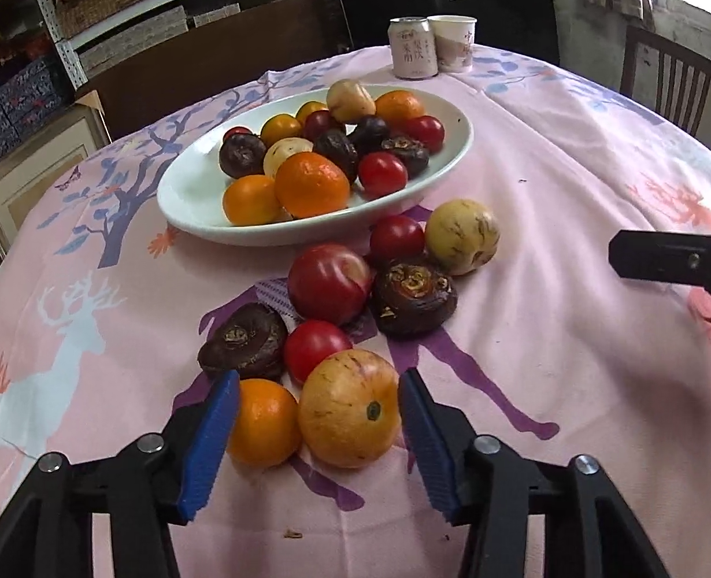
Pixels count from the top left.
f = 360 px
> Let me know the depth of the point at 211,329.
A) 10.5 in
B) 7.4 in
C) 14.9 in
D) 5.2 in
B)
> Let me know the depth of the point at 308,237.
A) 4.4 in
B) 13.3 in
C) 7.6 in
C)
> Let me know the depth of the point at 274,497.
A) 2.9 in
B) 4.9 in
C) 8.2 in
B)
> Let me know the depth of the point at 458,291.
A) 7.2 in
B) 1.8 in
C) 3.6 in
A)
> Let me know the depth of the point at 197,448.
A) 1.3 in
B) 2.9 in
B)
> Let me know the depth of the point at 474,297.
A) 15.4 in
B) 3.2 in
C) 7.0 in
C)
